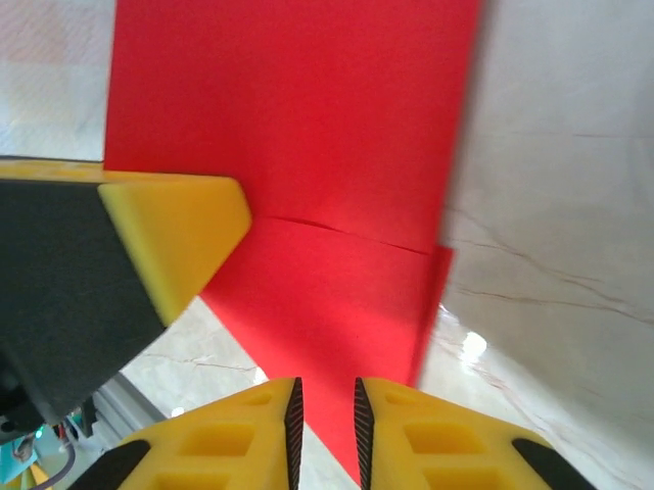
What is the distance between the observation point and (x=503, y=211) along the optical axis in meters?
0.09

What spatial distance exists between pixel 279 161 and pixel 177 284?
48 millimetres

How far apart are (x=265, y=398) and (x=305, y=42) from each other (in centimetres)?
9.0

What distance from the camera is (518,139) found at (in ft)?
0.28

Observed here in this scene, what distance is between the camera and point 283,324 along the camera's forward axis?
136 millimetres

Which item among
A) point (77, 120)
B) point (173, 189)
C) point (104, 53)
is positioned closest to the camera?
point (173, 189)

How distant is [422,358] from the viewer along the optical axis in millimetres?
115

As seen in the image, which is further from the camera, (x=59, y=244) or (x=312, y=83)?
(x=312, y=83)

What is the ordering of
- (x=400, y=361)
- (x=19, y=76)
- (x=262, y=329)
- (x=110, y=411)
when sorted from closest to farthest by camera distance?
1. (x=400, y=361)
2. (x=262, y=329)
3. (x=19, y=76)
4. (x=110, y=411)

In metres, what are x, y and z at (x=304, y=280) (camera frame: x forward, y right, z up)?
(0.127, -0.006, -0.011)

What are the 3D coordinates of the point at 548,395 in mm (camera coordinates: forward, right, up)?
(94, 54, -35)

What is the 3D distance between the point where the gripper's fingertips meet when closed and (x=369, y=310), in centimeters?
3.3

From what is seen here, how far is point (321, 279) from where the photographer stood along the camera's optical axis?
0.406 feet

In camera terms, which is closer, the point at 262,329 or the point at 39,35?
the point at 262,329

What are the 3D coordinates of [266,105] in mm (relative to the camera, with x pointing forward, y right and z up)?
(117, -16, 41)

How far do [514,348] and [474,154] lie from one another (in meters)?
0.05

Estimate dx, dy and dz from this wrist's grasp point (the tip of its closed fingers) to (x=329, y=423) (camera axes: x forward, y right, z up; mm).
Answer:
(48, 1, -27)

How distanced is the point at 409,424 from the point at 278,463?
0.075 ft

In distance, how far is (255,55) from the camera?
11.5 centimetres

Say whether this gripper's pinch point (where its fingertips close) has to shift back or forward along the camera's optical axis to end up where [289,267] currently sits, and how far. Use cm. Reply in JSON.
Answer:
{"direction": "forward", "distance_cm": 3.5}

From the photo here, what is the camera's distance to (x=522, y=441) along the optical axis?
61 mm

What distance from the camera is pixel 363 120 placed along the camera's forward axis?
0.10 metres

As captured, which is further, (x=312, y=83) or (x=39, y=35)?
(x=39, y=35)

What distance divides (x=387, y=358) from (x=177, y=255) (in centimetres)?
6.8

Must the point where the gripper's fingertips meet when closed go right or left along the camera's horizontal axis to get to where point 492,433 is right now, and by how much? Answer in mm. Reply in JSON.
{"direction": "right", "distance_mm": 26}

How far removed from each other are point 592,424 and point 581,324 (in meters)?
0.02

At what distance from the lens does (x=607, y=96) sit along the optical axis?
0.07 metres
